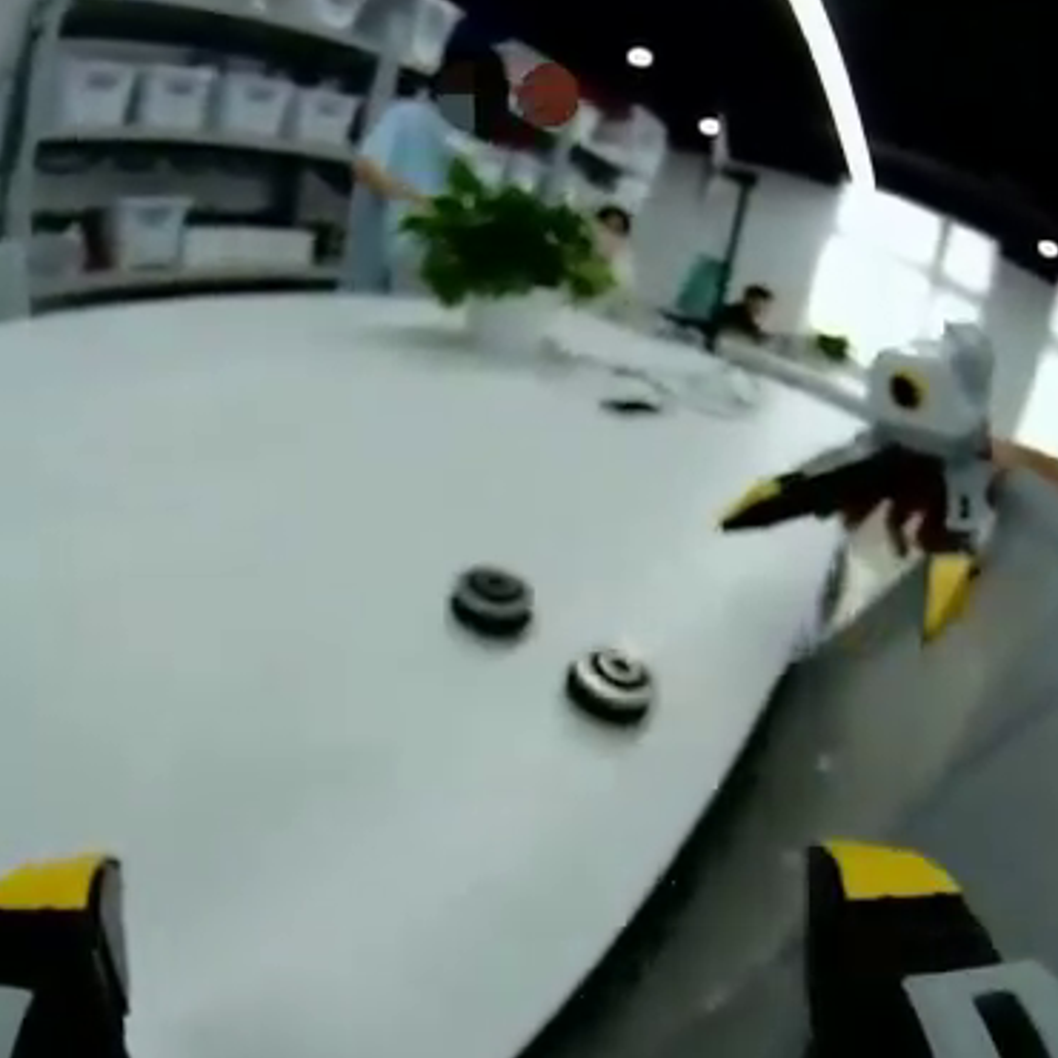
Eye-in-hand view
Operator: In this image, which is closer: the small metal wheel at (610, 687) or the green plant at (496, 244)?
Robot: The small metal wheel.
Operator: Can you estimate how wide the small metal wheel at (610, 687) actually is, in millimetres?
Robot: Roughly 38 millimetres.
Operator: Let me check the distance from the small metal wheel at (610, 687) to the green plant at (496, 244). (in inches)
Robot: Roughly 31.1 inches.
